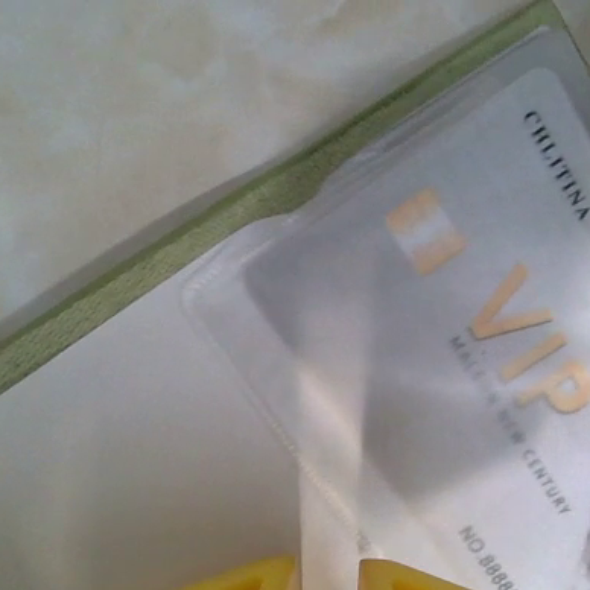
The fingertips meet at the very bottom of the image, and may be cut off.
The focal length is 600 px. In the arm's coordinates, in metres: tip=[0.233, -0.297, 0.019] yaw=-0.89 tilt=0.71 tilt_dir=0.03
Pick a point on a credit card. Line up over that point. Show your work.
Credit card: pixel (499, 350)
Spot straight below the gripper: (317, 583)
Gap right in the picture ~ 0.027 m
Gap up in the picture ~ 0.038 m
Picture right, in the arm's axes = (cos(yaw), sin(yaw)) = (cos(-0.89), sin(-0.89)) = (0.629, -0.777)
Picture up, in the arm's axes = (-sin(yaw), cos(yaw)) = (0.777, 0.629)
Move = gap right * picture right + gap up * picture up = 0.027 * (0.629, -0.777) + 0.038 * (0.777, 0.629) = (0.047, 0.003) m
Target = tip + move = (0.233, -0.297) + (0.047, 0.003) = (0.280, -0.294) m
Distance to move = sqrt(0.047**2 + 0.003**2) = 0.047 m
Lined up already (within 0.02 m)? 0.047 >= 0.02, so no
